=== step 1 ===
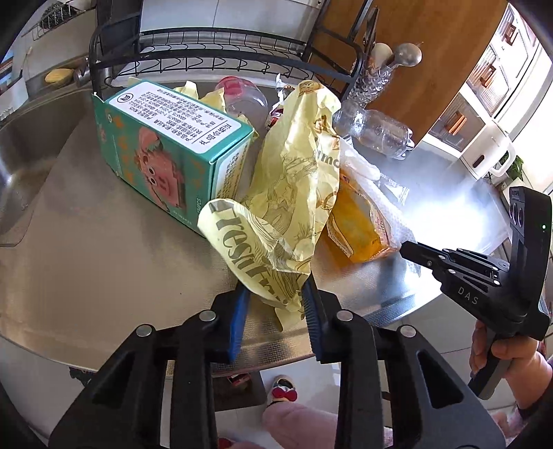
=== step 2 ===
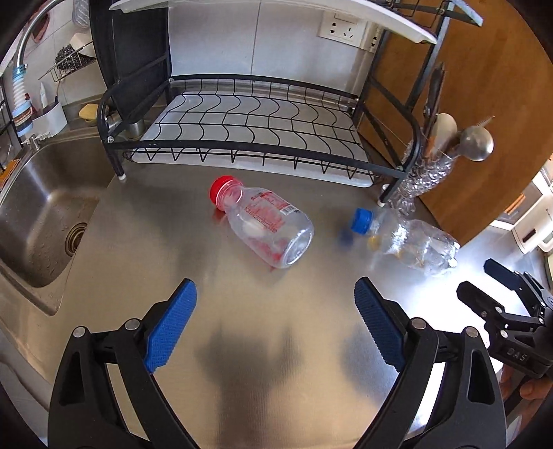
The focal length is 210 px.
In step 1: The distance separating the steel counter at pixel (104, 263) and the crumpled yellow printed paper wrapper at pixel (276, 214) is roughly 13.7 centimetres.
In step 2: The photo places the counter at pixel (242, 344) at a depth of 17.5 centimetres.
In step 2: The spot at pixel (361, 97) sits 35.5 centimetres from the camera.
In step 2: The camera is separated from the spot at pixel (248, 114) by 32.3 centimetres.
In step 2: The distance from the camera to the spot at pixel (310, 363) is 17.2 centimetres.
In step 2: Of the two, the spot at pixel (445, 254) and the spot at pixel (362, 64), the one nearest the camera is the spot at pixel (445, 254).
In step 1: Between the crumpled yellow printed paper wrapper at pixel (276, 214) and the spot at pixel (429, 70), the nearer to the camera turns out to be the crumpled yellow printed paper wrapper at pixel (276, 214).
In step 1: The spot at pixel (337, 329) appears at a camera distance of 7.3 centimetres.
